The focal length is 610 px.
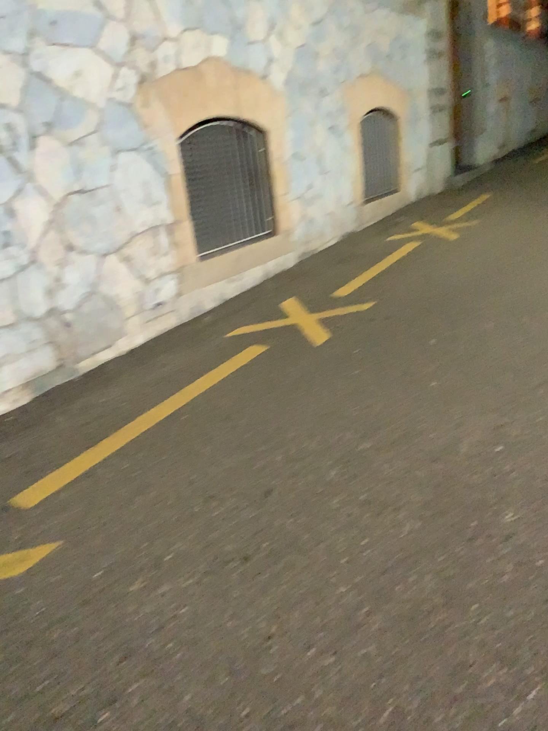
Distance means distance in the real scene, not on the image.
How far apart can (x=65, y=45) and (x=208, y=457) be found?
273 cm

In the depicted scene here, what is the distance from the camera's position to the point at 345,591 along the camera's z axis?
6.47ft

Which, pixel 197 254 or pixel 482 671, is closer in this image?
pixel 482 671

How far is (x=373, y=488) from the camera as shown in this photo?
2.47m

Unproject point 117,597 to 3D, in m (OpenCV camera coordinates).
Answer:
(-0.53, 0.81, 2.05)

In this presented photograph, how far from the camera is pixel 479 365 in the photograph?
340cm

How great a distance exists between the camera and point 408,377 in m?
3.42

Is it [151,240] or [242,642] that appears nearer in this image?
[242,642]

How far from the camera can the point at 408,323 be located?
4.24m

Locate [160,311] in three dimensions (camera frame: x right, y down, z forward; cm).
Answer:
(-86, -35, 460)

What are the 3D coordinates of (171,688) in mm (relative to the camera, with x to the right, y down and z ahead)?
(-282, 920, 1684)

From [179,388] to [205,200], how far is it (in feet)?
6.23

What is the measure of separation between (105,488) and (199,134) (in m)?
3.13

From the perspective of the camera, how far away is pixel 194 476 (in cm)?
269

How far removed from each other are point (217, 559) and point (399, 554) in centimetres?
64

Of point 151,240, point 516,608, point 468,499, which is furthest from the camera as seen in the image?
point 151,240

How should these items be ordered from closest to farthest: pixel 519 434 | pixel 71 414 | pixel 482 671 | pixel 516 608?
pixel 482 671 → pixel 516 608 → pixel 519 434 → pixel 71 414

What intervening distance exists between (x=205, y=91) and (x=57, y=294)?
2.07 meters

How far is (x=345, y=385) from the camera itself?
3398 mm

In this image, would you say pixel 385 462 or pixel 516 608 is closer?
pixel 516 608

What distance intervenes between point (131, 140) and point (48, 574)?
10.3 ft

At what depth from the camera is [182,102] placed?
15.0 ft

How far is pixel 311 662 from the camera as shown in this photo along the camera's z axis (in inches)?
67.2
